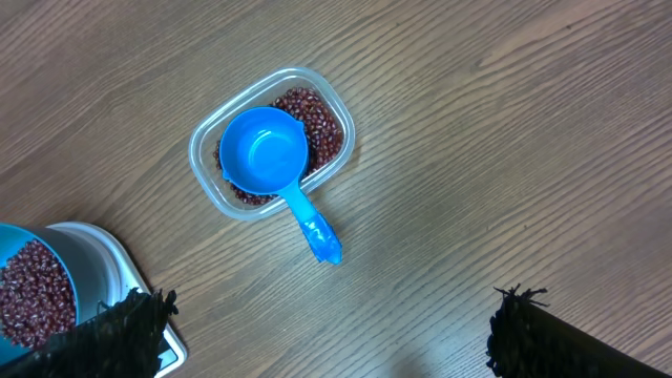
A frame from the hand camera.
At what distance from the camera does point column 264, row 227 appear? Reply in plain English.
It's roughly 41.1 cm from the lens.
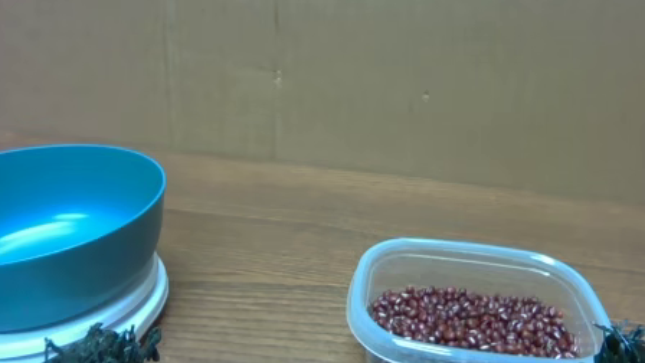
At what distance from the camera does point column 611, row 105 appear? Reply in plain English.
It's roughly 53.2 cm from the lens.
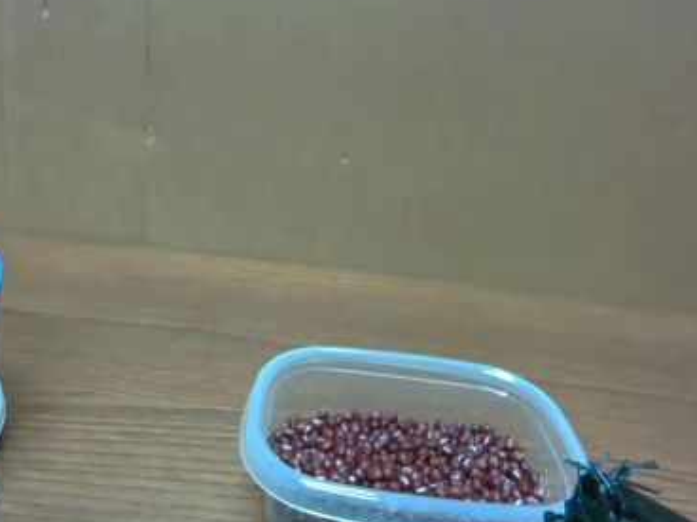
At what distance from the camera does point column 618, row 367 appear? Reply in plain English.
It's roughly 52.6 cm from the lens.
